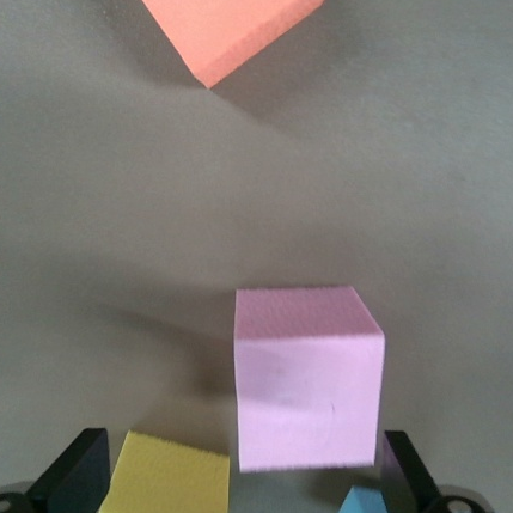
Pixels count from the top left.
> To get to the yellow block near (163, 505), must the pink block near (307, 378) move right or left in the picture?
left
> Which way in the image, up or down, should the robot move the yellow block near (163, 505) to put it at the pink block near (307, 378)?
up
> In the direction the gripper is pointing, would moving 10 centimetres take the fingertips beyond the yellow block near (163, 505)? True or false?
true
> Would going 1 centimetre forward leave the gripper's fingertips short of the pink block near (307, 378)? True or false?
true
